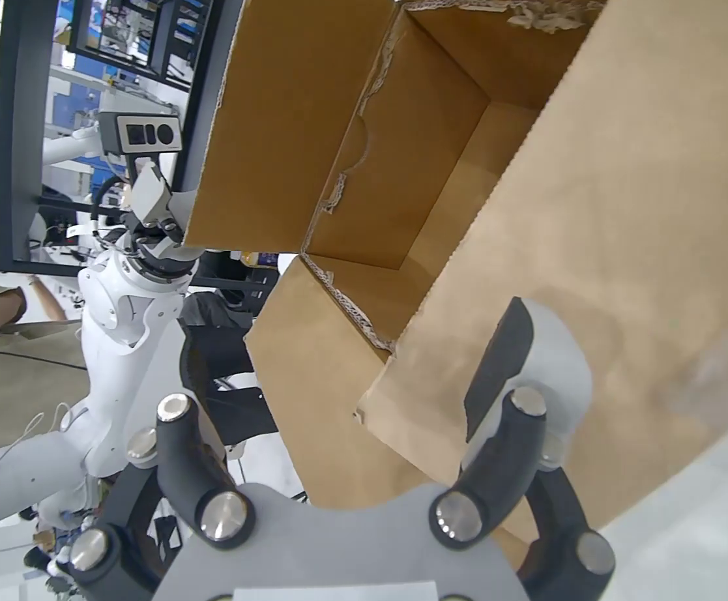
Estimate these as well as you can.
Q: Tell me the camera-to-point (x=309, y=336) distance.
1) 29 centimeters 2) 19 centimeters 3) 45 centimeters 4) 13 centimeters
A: 1
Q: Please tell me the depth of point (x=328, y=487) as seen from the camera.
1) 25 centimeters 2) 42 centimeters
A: 1
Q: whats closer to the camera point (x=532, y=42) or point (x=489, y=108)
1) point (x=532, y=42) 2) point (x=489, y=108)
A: 1
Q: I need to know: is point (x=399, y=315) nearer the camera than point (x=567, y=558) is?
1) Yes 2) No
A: 2
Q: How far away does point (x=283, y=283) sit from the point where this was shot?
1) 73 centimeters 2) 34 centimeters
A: 2
